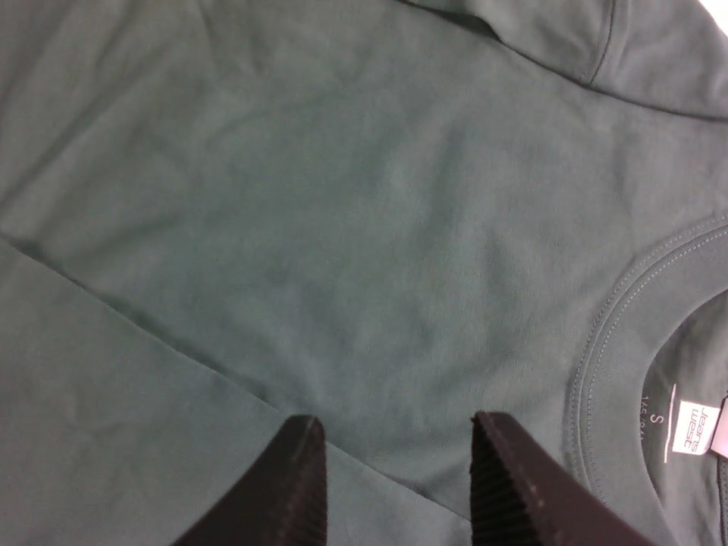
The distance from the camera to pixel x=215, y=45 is 0.29 meters.
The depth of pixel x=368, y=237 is 0.28 meters.
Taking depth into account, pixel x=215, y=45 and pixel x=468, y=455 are 0.20 meters apart.
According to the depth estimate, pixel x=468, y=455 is 0.27 meters from the camera.
